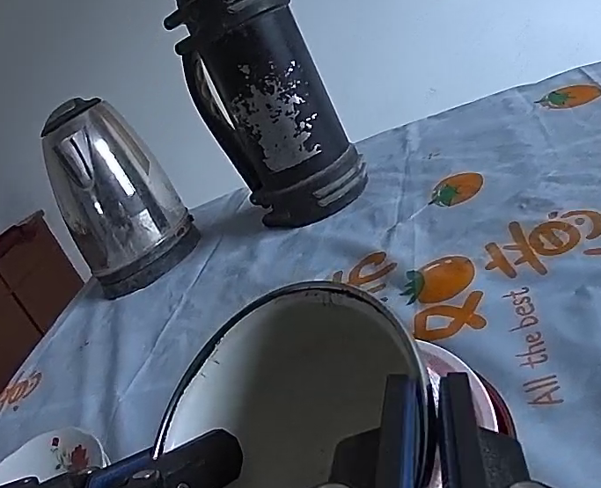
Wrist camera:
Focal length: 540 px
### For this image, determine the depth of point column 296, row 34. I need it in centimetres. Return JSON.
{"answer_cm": 54.5}

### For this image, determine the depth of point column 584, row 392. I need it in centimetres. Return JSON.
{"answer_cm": 23.6}

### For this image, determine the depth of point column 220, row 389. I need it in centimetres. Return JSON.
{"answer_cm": 17.7}

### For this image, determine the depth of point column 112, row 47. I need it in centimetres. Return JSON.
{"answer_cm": 197.3}

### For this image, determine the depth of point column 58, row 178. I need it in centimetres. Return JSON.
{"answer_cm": 65.3}

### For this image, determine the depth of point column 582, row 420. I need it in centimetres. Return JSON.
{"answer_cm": 22.3}

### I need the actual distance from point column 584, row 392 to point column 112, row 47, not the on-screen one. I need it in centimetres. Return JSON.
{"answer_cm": 213.7}

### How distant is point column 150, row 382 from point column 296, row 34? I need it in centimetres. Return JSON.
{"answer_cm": 37.3}

